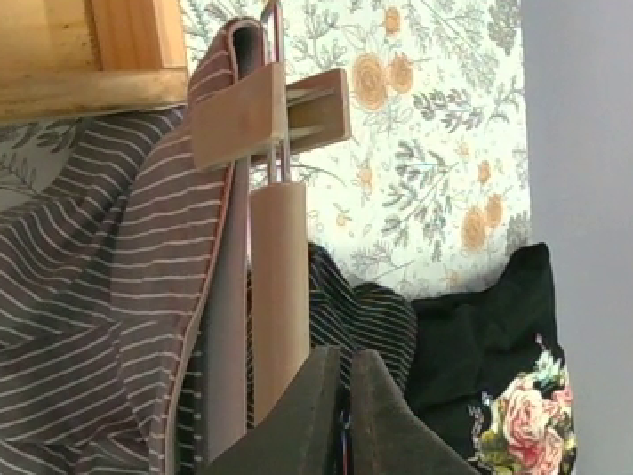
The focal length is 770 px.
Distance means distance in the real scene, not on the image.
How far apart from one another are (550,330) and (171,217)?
55.3cm

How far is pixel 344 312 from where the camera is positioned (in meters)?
0.525

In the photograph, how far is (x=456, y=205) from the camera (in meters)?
0.646

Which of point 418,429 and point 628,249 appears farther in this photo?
point 628,249

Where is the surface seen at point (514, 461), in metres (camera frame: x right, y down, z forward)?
(0.182, 0.206, 0.685)

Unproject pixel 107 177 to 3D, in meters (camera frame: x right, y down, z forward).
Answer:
(-0.093, -0.027, 0.347)

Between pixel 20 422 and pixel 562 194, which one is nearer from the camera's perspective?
pixel 20 422

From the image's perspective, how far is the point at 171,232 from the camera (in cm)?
24.5

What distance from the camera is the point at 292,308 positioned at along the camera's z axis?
19.9 cm

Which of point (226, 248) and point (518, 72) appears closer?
point (226, 248)

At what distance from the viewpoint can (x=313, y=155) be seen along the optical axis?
508mm

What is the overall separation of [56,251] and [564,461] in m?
0.612

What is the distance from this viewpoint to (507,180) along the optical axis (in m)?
0.717

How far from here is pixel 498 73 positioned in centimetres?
69.9

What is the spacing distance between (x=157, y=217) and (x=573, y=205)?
61.5 centimetres

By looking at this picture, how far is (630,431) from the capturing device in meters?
0.777

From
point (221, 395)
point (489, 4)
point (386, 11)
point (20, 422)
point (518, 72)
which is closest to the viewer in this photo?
point (221, 395)

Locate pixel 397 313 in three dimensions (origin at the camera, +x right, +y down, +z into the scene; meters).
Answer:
(0.059, 0.056, 0.553)

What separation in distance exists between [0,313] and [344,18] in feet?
1.039

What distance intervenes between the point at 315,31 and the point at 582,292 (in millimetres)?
442

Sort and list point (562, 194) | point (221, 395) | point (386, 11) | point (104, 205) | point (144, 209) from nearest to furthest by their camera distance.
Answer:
point (221, 395) < point (144, 209) < point (104, 205) < point (386, 11) < point (562, 194)

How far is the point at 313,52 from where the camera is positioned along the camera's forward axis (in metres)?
0.506

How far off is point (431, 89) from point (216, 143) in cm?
42.1
